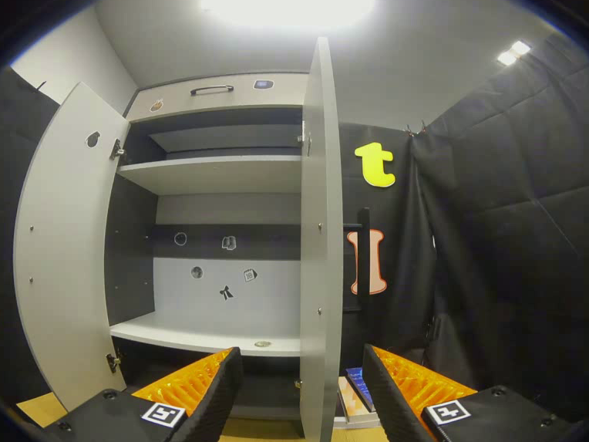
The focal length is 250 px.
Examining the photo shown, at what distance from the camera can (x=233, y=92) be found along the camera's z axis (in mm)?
189

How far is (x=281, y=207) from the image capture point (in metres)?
0.260

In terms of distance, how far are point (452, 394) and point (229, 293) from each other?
0.732 ft

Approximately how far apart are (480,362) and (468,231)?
9.27 inches

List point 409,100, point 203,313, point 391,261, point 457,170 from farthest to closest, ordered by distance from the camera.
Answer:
point 409,100 → point 391,261 → point 457,170 → point 203,313

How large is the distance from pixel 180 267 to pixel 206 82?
0.216 metres

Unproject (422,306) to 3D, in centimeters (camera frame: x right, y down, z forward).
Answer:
(21.8, 16.0, 35.6)

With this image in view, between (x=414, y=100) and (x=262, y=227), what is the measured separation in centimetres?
71.9

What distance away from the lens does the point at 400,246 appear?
40.2 centimetres

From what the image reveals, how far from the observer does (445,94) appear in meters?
0.702

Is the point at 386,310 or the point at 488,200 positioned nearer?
the point at 488,200

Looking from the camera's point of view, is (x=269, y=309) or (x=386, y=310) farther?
(x=386, y=310)

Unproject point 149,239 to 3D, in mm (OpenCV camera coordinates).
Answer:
(-158, 19, 238)

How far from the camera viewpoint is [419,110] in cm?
62.9

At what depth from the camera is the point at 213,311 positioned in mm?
234

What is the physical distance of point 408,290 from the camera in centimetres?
37.4

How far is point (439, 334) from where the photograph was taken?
0.321m

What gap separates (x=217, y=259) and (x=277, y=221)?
78mm

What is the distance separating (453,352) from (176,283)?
42.4 centimetres

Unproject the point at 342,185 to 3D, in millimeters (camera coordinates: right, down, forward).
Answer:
(84, -72, 426)

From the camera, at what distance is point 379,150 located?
0.451 m

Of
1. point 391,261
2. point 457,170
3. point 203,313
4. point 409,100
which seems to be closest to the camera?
point 203,313
